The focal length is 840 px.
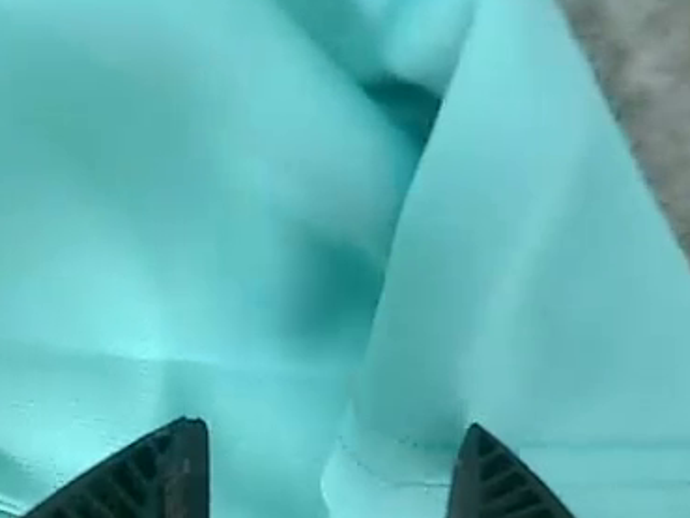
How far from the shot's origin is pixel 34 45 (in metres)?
0.13

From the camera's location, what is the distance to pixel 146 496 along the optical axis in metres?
0.11

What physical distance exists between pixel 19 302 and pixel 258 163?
0.04m

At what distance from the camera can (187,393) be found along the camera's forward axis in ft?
0.46

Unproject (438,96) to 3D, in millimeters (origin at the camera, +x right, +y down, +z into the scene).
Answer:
(14, -25, 133)

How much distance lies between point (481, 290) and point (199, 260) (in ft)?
0.15

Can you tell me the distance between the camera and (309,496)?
0.15 meters

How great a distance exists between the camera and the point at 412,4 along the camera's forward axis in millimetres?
128

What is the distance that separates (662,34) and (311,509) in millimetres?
97

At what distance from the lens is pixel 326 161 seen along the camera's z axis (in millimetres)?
132

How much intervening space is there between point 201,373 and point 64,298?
0.03m

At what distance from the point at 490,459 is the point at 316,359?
0.121 ft

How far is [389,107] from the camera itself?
13.6 centimetres

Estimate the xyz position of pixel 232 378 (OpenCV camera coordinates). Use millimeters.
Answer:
(-19, 20, 141)

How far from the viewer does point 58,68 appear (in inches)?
4.98

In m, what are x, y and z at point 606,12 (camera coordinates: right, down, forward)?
(0.041, -0.039, 0.140)

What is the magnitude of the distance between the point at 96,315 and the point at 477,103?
2.69 inches

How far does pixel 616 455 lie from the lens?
0.483 feet
